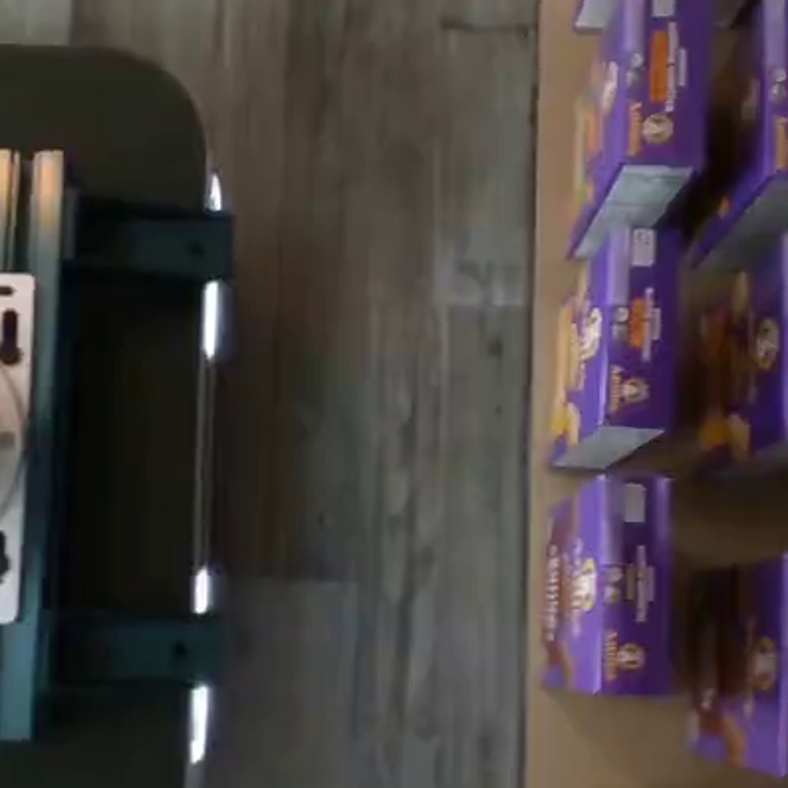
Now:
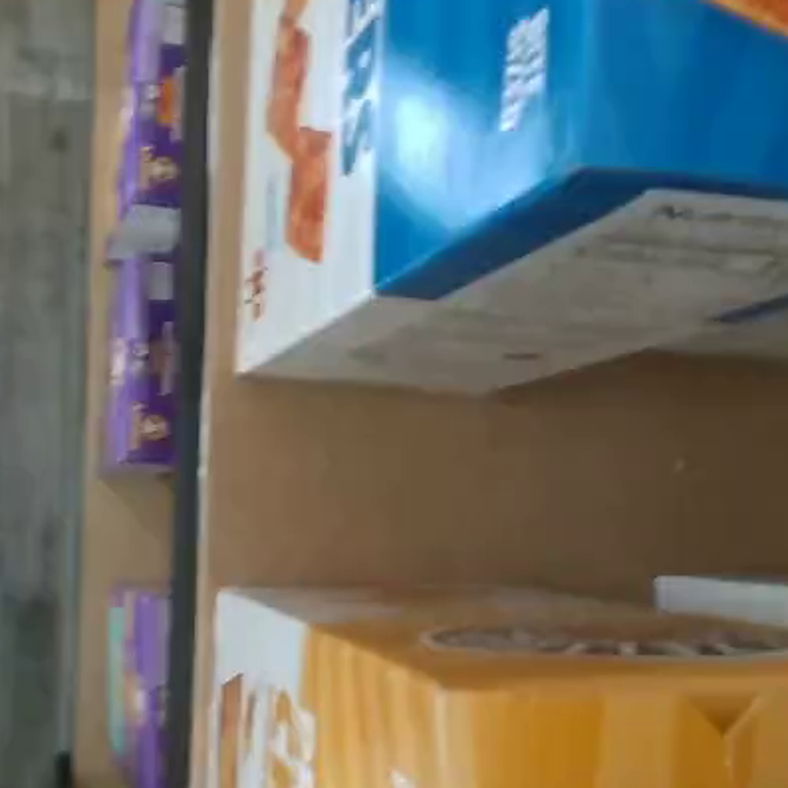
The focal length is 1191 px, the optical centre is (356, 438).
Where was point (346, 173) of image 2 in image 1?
out of view
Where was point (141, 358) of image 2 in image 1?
[614, 584]
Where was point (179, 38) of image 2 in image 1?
[649, 263]
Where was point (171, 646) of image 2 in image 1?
out of view
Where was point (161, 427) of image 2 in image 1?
[638, 657]
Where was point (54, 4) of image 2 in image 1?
[490, 220]
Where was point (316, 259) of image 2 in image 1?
out of view
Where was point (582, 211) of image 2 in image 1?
out of view
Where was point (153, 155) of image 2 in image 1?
[625, 380]
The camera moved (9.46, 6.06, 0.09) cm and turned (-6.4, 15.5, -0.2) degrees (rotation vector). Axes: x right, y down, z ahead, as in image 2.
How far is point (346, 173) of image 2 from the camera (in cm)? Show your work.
In image 1: out of view, so can't triangulate
Depth ≈ 22.6 cm
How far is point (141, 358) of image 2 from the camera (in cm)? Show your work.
In image 1: (614, 584)
Lens distortion: small
Corrected for the turn = (614, 584) rotated by (6.4, -15.5, 0.2) degrees = (287, 448)
Disparity in x = 287 - 141 = 146 px
Pixels from centre = 287 - 356 = -69 px
Depth = (focal length * move right - pixels from centre * move ahead) / disparity = (1191 * 9.46 - (-69) * 0.09) / 146 = (11266.86 - (-6.21)) / 146 = 11273.07 / 146 = 77.2 cm
